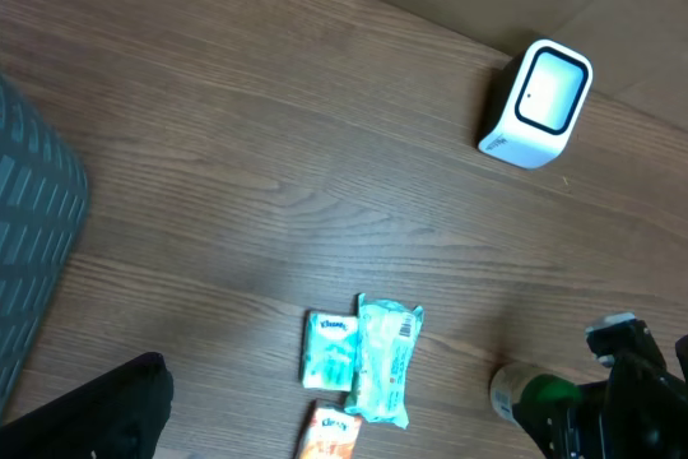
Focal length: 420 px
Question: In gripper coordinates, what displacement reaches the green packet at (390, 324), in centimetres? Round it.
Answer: Right: 2 centimetres, then down: 21 centimetres, then forward: 28 centimetres

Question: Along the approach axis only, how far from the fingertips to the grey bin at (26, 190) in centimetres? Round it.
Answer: Around 18 centimetres

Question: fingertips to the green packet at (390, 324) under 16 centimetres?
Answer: No

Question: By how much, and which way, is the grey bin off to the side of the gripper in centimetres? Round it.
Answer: Left: 22 centimetres

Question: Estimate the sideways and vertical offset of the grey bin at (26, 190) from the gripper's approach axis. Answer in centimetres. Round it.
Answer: Left: 22 centimetres, then down: 2 centimetres

